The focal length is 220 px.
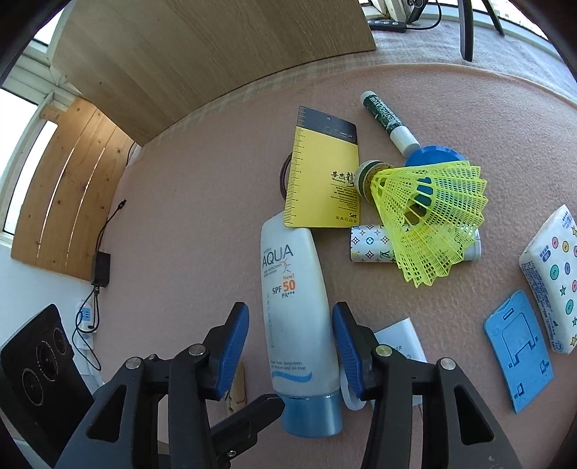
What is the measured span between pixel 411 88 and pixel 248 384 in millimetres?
290

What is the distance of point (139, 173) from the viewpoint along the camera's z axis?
37.5 cm

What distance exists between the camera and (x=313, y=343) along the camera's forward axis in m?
0.11

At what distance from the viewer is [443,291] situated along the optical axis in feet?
0.35

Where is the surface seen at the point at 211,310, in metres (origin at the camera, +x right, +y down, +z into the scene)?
(-0.069, 0.053, 0.184)

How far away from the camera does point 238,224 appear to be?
19.1 centimetres

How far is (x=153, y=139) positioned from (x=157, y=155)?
11.4 centimetres

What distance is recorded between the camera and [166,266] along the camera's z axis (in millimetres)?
234

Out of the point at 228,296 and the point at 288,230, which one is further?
the point at 228,296

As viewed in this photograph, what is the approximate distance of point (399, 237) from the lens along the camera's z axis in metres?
0.10

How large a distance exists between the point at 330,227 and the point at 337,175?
38 millimetres

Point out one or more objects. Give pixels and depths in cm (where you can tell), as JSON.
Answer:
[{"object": "blue stand", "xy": [515, 346]}, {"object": "white AQUA sunscreen tube", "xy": [293, 310], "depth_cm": 11.6}, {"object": "yellow shuttlecock", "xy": [429, 213], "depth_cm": 10.7}, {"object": "patterned tube", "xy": [371, 249], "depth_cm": 12.2}, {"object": "green tube", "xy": [385, 118], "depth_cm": 13.2}, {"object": "white charger", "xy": [400, 343], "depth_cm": 9.3}]

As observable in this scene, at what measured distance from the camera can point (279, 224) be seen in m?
0.14

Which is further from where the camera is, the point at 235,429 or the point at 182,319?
the point at 182,319

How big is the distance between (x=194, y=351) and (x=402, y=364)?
0.08 metres

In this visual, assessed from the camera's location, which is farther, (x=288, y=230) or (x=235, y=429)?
(x=288, y=230)

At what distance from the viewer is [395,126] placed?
0.416ft

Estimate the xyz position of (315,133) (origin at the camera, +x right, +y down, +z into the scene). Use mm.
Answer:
(19, -84, 144)
